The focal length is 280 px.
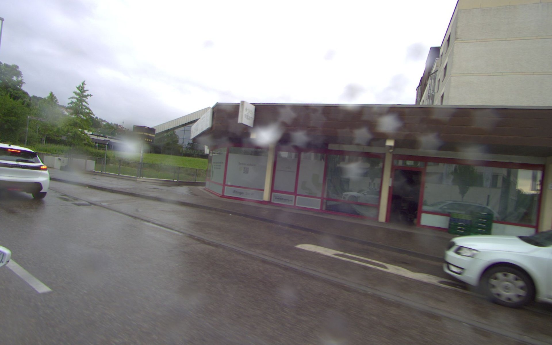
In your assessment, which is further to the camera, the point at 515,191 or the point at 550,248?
the point at 515,191

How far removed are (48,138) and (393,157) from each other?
79181 mm

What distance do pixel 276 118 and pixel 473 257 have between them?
7.77 metres

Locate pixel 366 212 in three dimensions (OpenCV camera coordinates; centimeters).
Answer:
(372, 127, 1178)

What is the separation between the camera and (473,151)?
403 inches

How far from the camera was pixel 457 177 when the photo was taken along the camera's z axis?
10.7 metres

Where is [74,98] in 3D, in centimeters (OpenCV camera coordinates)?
(-2833, -1099, 3970)

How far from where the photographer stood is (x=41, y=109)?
6105 centimetres

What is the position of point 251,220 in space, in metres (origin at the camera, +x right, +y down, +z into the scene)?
(-0.84, 1.25, 9.24)

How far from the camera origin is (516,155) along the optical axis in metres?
9.91

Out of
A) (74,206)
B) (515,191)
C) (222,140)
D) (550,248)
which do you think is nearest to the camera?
(550,248)

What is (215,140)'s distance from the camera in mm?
16109

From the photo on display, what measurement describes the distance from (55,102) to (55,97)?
100cm

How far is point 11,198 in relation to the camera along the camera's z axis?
22.8ft

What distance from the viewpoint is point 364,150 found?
1185cm

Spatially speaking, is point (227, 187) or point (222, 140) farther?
point (222, 140)

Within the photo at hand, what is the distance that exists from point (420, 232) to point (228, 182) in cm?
877

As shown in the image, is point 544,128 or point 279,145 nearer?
point 544,128

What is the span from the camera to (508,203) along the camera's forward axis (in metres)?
10.1

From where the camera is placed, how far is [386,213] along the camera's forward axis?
444 inches

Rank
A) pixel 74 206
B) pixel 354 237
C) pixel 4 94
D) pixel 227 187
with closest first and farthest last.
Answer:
pixel 354 237
pixel 74 206
pixel 227 187
pixel 4 94

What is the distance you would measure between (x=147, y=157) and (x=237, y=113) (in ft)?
184

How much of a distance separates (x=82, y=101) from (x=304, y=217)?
4323 centimetres
